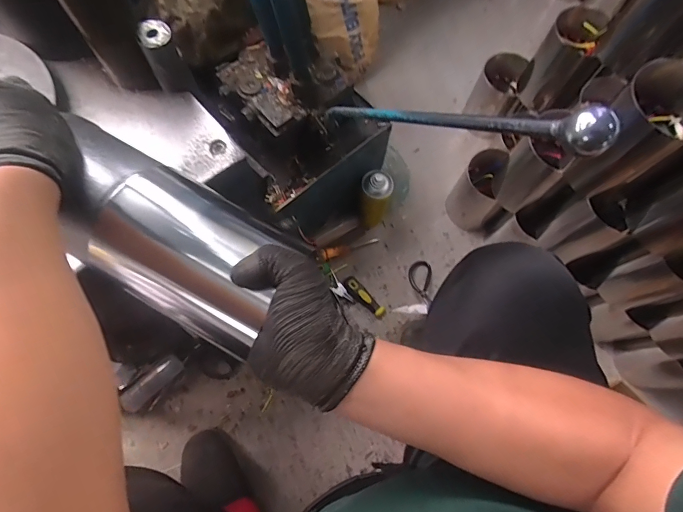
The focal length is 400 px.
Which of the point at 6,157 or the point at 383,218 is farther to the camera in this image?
the point at 383,218

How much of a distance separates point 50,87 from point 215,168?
22.5 cm

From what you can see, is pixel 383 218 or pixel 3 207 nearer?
pixel 3 207

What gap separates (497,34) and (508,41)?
57mm

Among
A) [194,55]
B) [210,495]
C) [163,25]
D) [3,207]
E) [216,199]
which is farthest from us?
[210,495]

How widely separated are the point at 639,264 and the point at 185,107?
0.715 metres

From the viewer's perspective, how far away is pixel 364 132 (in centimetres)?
71.0

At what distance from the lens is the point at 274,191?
658mm

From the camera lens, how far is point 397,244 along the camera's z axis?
0.919 meters

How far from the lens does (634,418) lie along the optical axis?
29.3 centimetres

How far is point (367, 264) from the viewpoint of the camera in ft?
2.950

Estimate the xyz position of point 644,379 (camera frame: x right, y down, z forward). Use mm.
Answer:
(612, 249, 803)

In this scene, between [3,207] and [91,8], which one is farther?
[91,8]

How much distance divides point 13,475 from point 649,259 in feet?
2.496

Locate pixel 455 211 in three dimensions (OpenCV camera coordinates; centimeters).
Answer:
(27.3, -10.7, 95.4)

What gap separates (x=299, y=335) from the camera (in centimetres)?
27.7

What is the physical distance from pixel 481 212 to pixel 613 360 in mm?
419

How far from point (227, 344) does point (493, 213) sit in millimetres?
668

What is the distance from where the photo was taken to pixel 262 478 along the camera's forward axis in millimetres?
753

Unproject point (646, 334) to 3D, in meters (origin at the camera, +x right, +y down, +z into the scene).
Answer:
(0.553, 0.142, 0.720)

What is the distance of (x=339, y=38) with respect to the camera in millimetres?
934

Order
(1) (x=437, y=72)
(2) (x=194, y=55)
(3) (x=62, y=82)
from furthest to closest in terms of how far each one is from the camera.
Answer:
(1) (x=437, y=72)
(2) (x=194, y=55)
(3) (x=62, y=82)

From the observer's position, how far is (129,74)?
1.567 feet
